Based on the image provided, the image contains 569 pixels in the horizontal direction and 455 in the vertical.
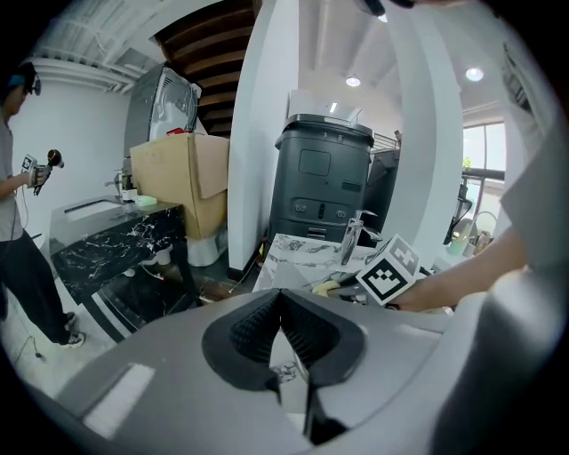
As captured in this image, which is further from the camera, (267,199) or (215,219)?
(267,199)

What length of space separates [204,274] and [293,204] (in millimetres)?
796

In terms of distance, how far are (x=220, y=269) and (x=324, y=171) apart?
3.175ft

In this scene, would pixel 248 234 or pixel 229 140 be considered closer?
pixel 229 140

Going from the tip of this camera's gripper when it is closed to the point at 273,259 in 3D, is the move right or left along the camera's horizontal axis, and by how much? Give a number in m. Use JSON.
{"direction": "left", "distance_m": 0.031}

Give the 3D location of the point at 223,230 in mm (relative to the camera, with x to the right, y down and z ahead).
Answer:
(-520, 38, 1121)

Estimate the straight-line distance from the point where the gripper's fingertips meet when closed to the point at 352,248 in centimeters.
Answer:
32.5

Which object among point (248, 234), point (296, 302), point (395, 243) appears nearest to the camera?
point (296, 302)

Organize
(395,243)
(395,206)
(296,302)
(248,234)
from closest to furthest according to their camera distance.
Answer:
(296,302) < (395,243) < (395,206) < (248,234)

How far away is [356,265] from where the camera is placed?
398 millimetres

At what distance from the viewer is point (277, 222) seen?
800mm

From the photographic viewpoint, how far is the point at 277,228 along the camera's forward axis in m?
0.806

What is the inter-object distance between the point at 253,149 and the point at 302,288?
28.44 inches

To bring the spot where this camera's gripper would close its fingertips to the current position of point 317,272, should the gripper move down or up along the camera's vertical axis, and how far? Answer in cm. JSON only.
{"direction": "down", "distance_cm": 8.1}

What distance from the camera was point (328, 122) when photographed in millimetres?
525

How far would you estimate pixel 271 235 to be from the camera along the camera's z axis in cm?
84.4

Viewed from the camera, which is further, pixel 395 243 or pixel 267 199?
pixel 267 199

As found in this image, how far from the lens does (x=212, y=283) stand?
0.794m

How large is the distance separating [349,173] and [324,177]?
14.3 centimetres

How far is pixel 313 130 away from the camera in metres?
0.593

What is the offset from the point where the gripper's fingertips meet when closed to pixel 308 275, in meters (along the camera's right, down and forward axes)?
(0.067, 0.091, 0.269)

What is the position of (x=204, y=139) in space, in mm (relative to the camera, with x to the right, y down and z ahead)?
(-305, -340, 429)

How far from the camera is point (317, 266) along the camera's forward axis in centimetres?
37.7

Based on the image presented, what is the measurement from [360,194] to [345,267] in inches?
19.76

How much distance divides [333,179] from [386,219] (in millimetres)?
360

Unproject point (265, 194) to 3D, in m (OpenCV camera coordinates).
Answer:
(-0.140, -0.259, 1.054)

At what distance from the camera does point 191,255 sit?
910 millimetres
